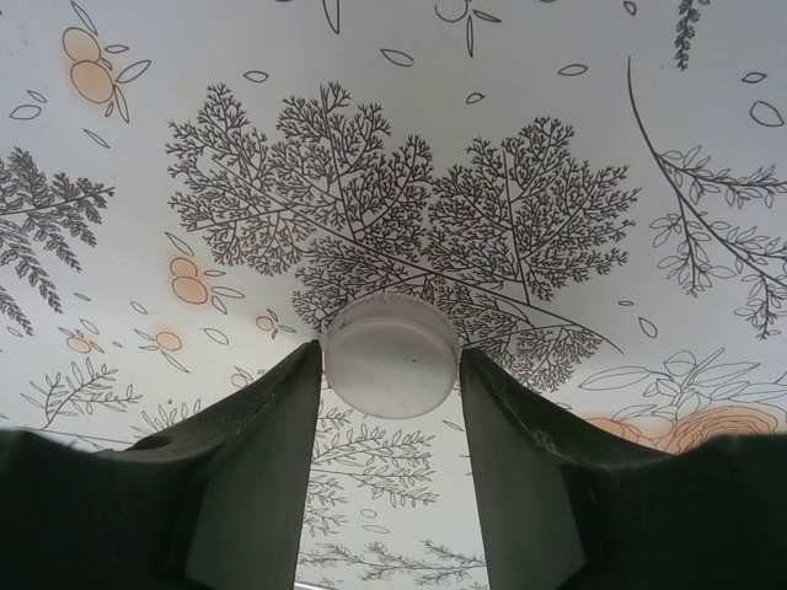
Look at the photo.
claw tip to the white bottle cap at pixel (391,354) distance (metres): 0.015
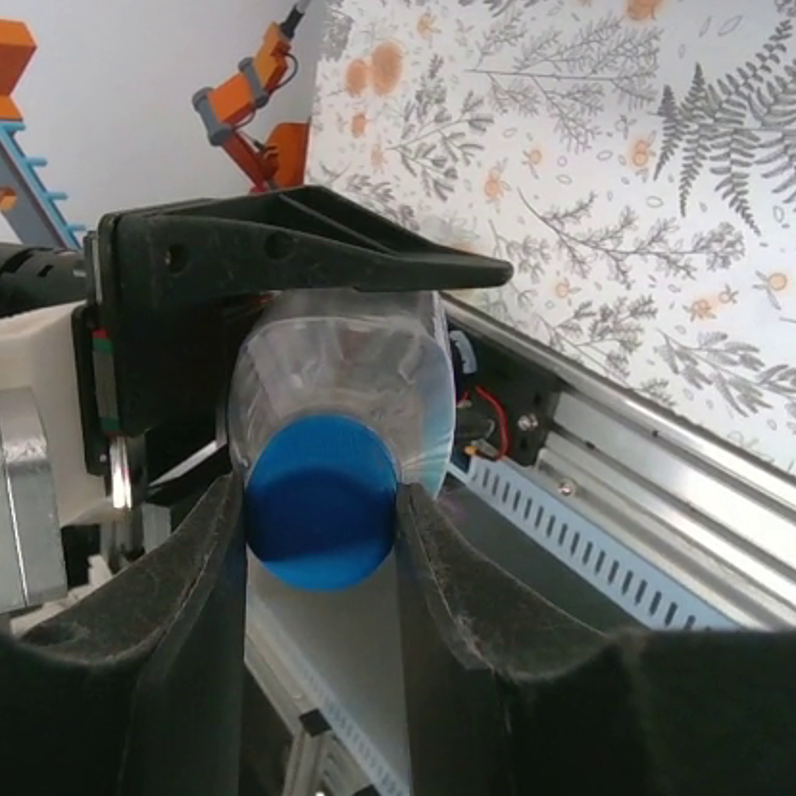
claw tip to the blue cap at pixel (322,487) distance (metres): 0.010
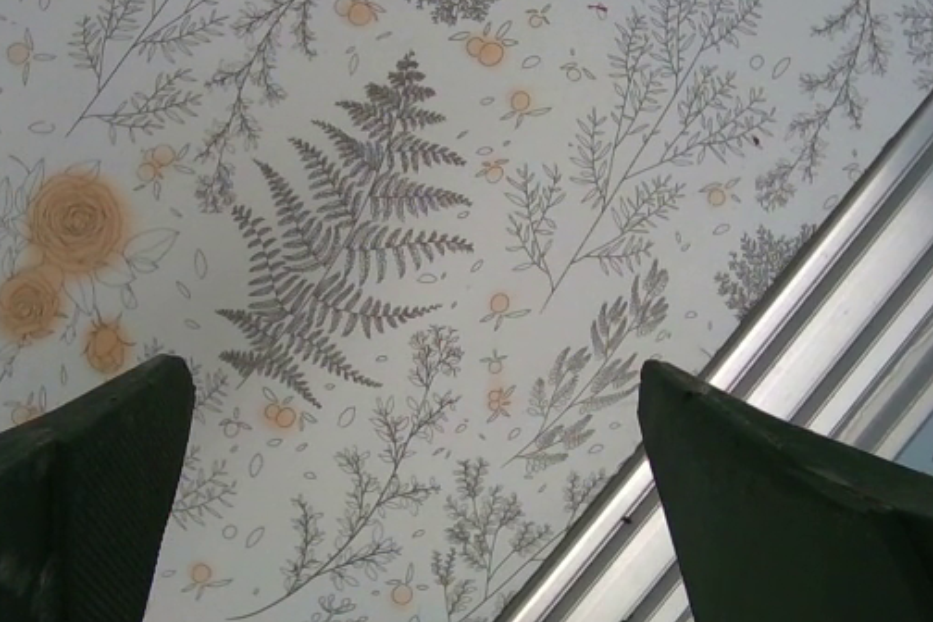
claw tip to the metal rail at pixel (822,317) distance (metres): 0.254
